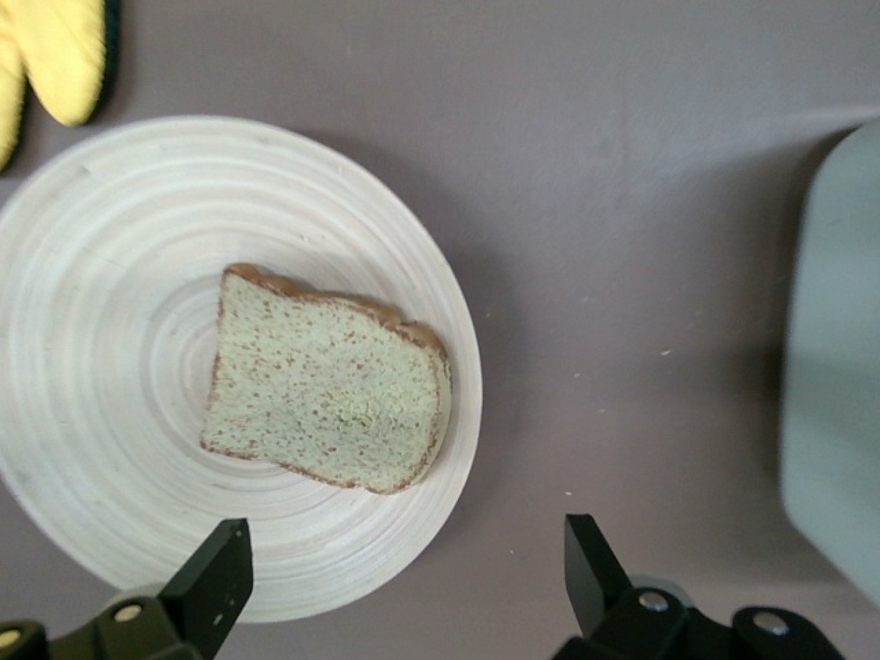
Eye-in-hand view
**For someone behind the camera facing the same way, is the plate at x=110, y=275 on their left-hand side?**
yes

**Seen through the back of a slide of this image, which side holds the plate at x=110, y=275, left or right?**
right

